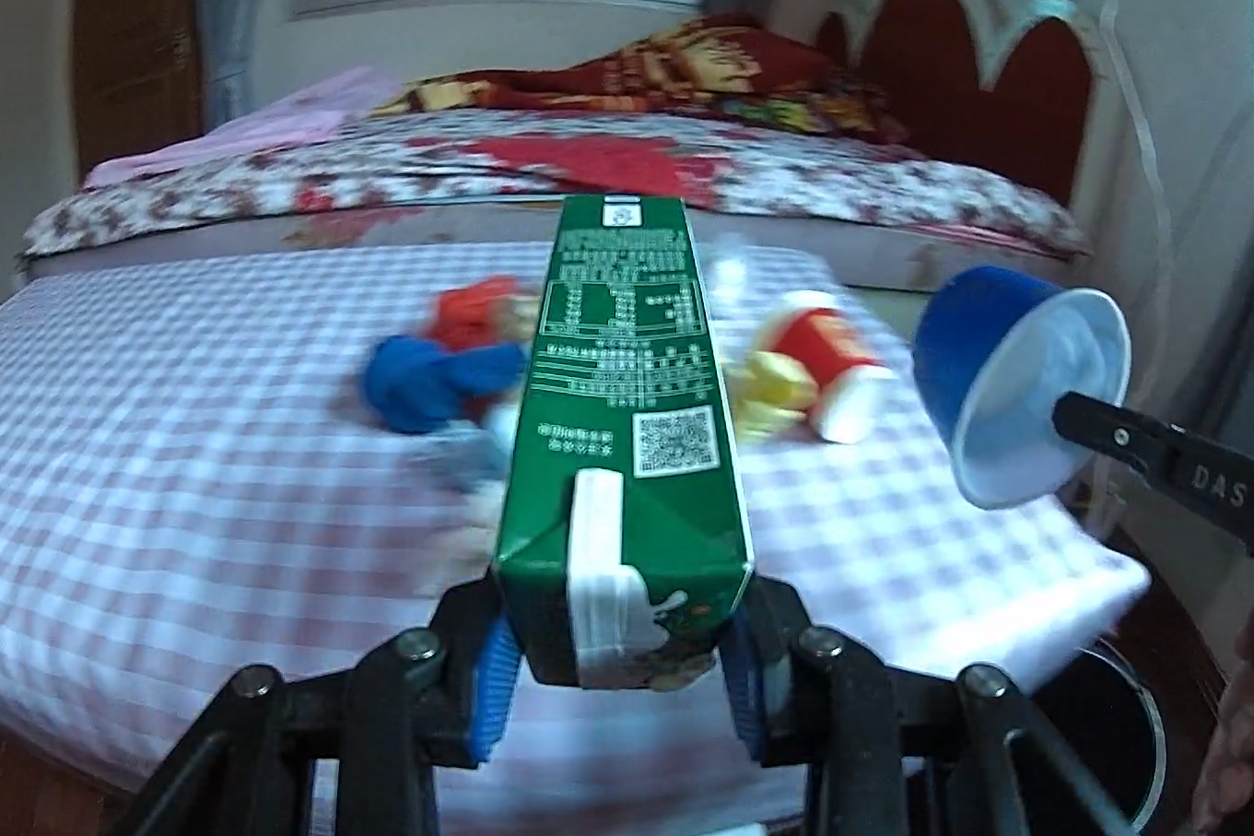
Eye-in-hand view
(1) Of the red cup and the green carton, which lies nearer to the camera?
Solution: The green carton
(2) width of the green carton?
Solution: About 3.9 centimetres
